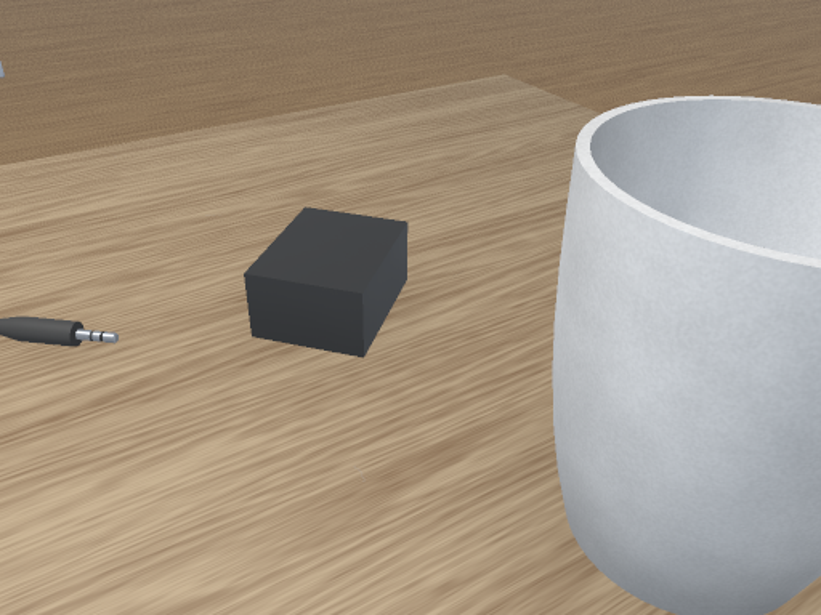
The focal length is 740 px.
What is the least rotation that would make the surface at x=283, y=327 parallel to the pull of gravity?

approximately 0 degrees

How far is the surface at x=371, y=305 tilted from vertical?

approximately 0 degrees

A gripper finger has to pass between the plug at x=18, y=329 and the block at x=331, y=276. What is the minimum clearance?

approximately 1.7 in

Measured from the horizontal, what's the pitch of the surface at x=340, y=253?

approximately 0 degrees

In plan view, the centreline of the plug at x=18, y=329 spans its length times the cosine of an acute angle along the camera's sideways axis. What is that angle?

approximately 8 degrees

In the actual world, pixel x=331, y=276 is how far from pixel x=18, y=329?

approximately 4.1 in

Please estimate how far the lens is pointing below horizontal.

approximately 34 degrees

